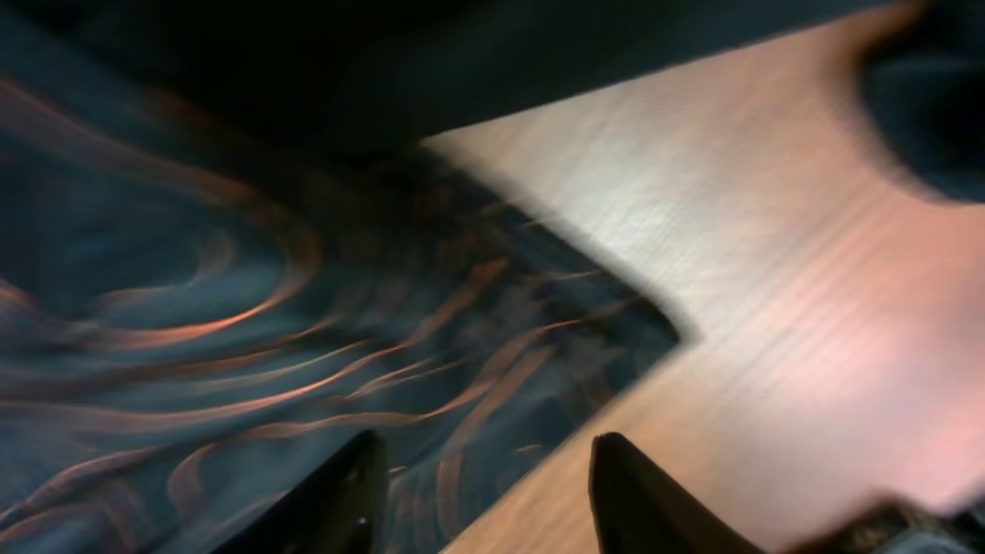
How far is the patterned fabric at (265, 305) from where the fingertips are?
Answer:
The gap is 7.9 centimeters.
